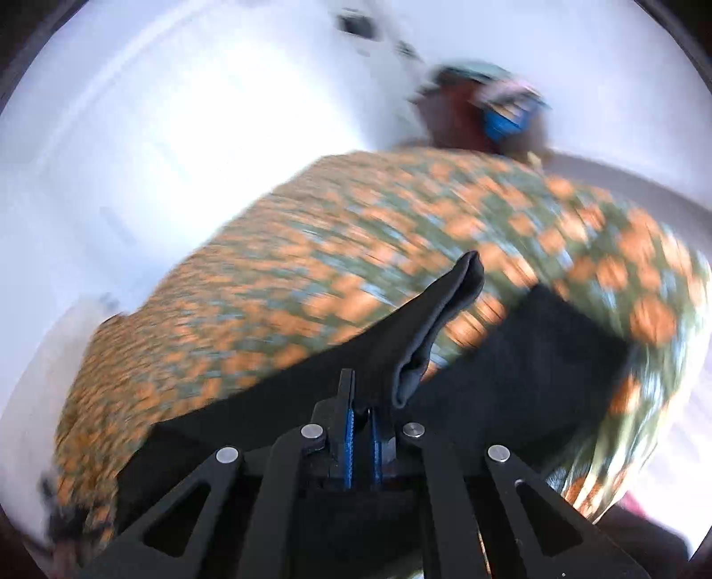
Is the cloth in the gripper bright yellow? No, the cloth in the gripper is black.
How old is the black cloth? I can't tell the black cloth's age from a photo.
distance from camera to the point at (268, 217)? approx. 104 centimetres
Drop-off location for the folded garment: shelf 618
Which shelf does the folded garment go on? The folded garment goes on shelf 618.
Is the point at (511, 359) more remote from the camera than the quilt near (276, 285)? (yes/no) no
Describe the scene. A gripper is holding up part of a black cloth that lies on a bed with a floral cover. The cover has orange flowers on a green background. Behind it are pale walls and a blurry pile of items in the corner.
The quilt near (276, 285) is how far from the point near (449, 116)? approx. 153 centimetres
